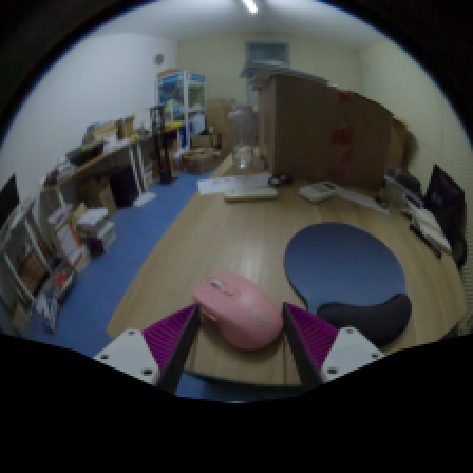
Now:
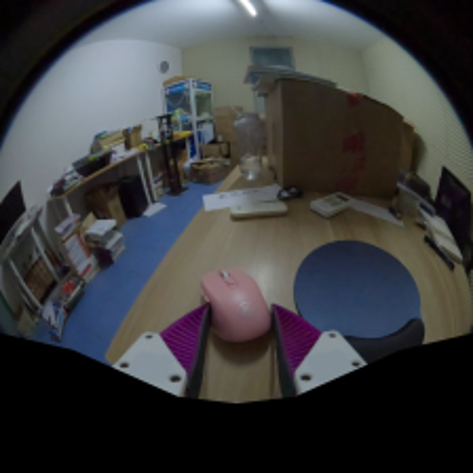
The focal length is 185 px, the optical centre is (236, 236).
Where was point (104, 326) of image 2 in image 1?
[96, 315]
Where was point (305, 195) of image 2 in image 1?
[294, 182]
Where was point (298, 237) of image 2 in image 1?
[287, 218]
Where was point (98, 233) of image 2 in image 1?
[89, 223]
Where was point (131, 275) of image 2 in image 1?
[123, 264]
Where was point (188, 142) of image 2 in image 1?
[180, 133]
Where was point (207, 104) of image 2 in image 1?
[200, 96]
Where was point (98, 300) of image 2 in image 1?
[90, 290]
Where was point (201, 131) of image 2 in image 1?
[193, 123]
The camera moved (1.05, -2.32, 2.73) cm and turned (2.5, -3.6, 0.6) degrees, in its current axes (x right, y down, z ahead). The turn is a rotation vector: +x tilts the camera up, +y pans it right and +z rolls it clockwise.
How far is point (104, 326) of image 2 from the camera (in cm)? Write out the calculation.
Match in image 1: (96, 315)
Lens distortion: too large to triangulate
Estimated depth ≈ 86.1 cm
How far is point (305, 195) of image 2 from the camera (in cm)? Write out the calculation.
Match in image 1: (294, 182)
Lens distortion: small
Without the rotation = (294, 182) rotated by (-2.5, 3.6, -0.6) degrees = (306, 189)
Shift in y = 189 - 195 = -6 px, too small to triangulate
Estimated depth ≈ 46.1 cm
